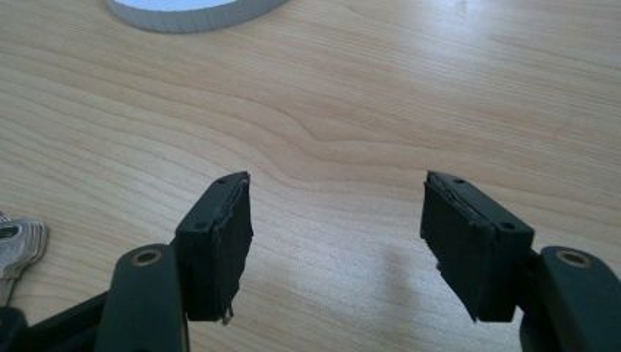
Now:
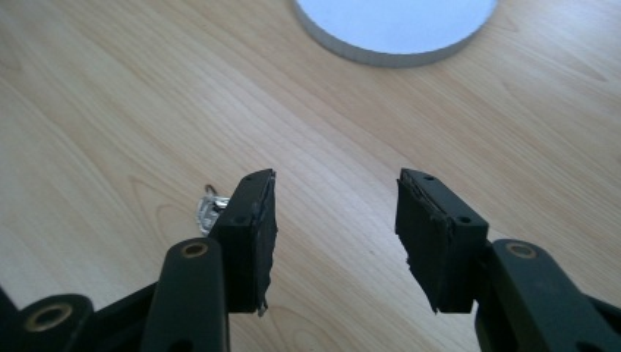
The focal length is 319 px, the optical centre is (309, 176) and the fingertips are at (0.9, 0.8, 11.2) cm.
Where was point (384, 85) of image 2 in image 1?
[219, 44]
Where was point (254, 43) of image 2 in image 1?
[63, 48]
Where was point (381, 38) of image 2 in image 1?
out of view
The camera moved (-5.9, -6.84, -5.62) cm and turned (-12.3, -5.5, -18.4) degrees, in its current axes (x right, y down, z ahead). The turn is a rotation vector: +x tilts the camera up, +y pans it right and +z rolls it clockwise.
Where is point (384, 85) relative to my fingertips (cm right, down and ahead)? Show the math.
In image 1: (219, 44)
Lens distortion: small
Corrected for the turn = (219, 44) rotated by (12.3, 5.5, 18.4) degrees = (304, -62)
Disparity in y = -62 - 85 = -147 px
Pixels from centre = -62 - 176 = -238 px
Depth = (focal length * move down - pixels from centre * move ahead) / disparity = (319 * (-6.84) - (-238) * (-5.62)) / (-147) = (-2181.96 - 1337.56) / (-147) = -3519.52 / (-147) = 23.9 cm
Right of the camera = (x - centre x) * depth / focal length = (384 - 309) * 23.9 / 319 = 5.6 cm
Down from the camera = (y - centre y) * depth / focal length = (85 - 176) * 23.9 / 319 = -6.8 cm
Offset = (right, down, depth) - fingertips = (5.6, -6.8, 23.9) - (0.9, 0.8, 11.2) = (4.7, -7.6, 12.7) cm
Between the fingers? no
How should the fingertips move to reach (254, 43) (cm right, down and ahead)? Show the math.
In image 1: (63, 48)
Lens distortion: small
Corrected for the turn = (63, 48) rotated by (12.3, 5.5, 18.4) degrees = (144, -104)
Disparity in y = -104 - 43 = -147 px
Pixels from centre = -104 - 176 = -280 px
Depth = (focal length * move down - pixels from centre * move ahead) / disparity = (319 * (-6.84) - (-280) * (-5.62)) / (-147) = (-2181.96 - 1573.6) / (-147) = -3755.56 / (-147) = 25.5 cm
Right of the camera = (x - centre x) * depth / focal length = (254 - 309) * 25.5 / 319 = -4.4 cm
Down from the camera = (y - centre y) * depth / focal length = (43 - 176) * 25.5 / 319 = -10.6 cm
Offset = (right, down, depth) - fingertips = (-4.4, -10.6, 25.5) - (0.9, 0.8, 11.2) = (-5.3, -11.4, 14.3) cm
Between the fingers? no
